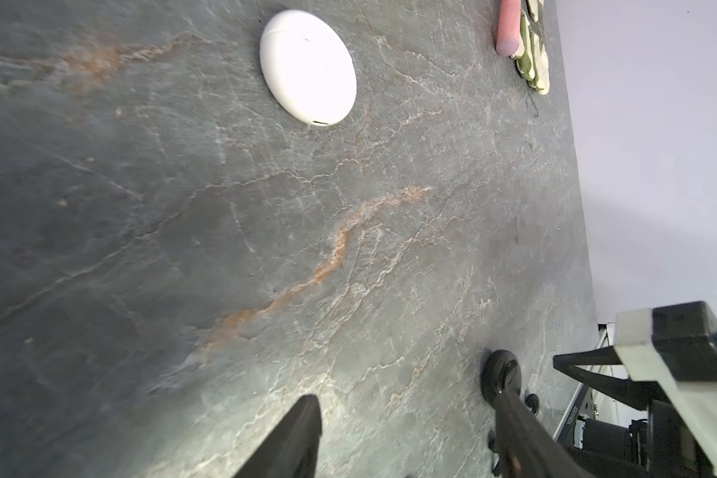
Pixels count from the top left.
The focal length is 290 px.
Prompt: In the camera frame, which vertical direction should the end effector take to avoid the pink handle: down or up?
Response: down

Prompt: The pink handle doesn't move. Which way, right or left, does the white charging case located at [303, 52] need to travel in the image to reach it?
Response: right

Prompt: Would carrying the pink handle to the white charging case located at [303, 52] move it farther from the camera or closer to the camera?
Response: closer

